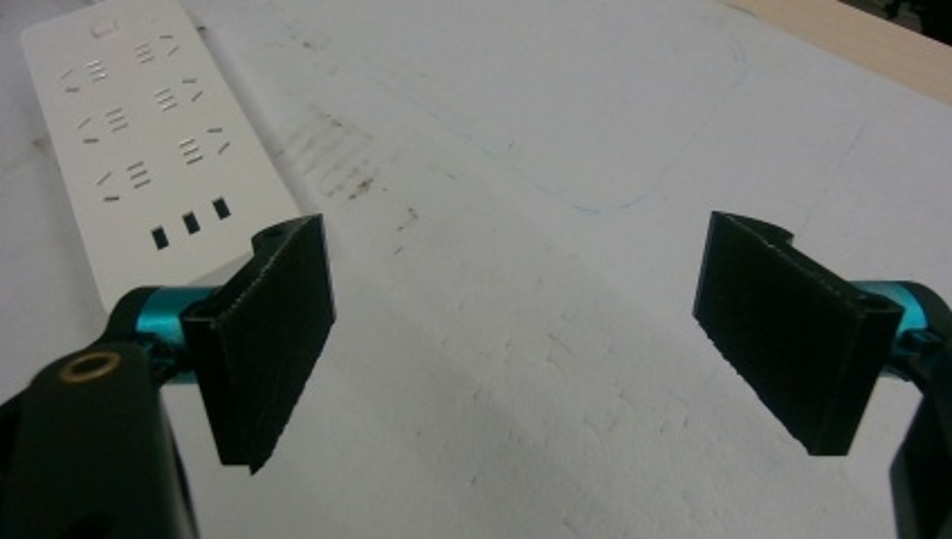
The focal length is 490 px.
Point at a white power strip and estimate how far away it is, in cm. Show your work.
Pixel: (176, 189)
Endpoints: (62, 169), (241, 111)
Apparent size = sqrt((241 - 62)^2 + (169 - 111)^2) = 188 px
Actual size ≈ 8.6 cm
Depth = focal length * actual size / apparent size = 490 * 8.6 / 188 = 22.4 cm
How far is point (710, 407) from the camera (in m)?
0.196
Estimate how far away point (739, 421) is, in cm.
19.3
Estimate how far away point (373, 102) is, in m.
0.285
